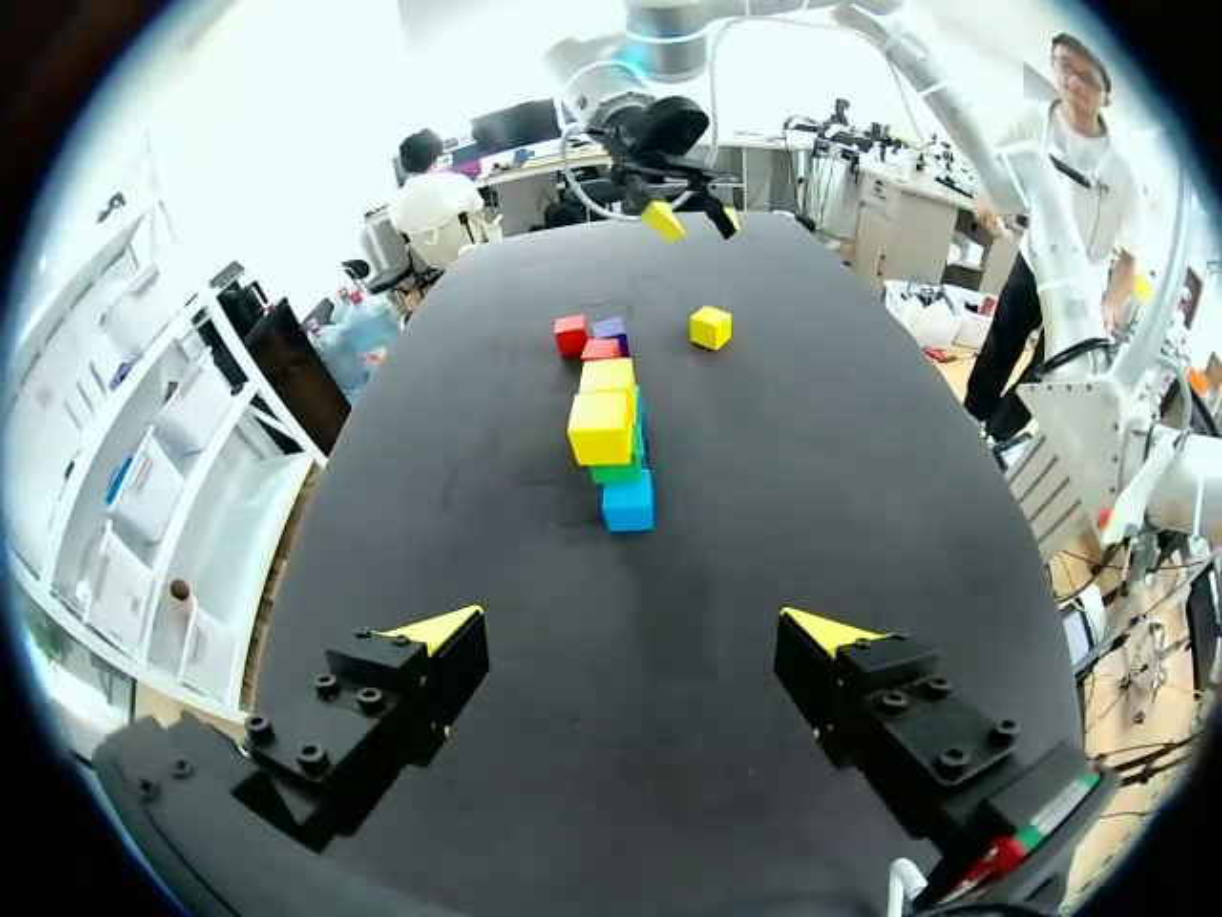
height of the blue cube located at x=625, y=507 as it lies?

The blue cube located at x=625, y=507 stands 3.1cm high.

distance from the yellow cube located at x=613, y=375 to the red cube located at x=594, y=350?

The straight-line distance between the yellow cube located at x=613, y=375 and the red cube located at x=594, y=350 is 13.2cm.

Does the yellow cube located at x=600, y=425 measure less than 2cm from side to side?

No

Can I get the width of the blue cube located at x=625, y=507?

The span of the blue cube located at x=625, y=507 from edge to edge is 3.1cm.

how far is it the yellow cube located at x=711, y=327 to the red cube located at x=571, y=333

The red cube located at x=571, y=333 lies at a distance from the yellow cube located at x=711, y=327 of about 13.7cm.

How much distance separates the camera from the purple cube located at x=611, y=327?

From where the picture was taken, the purple cube located at x=611, y=327 is about 37.3cm away.

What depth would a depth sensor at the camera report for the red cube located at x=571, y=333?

The red cube located at x=571, y=333 is at a depth of 38.4cm.

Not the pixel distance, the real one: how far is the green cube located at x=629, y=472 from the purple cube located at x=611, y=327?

The green cube located at x=629, y=472 and the purple cube located at x=611, y=327 are 18.9cm apart.

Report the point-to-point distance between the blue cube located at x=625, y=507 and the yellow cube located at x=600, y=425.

The yellow cube located at x=600, y=425 lies at a distance from the blue cube located at x=625, y=507 of about 6.2cm.

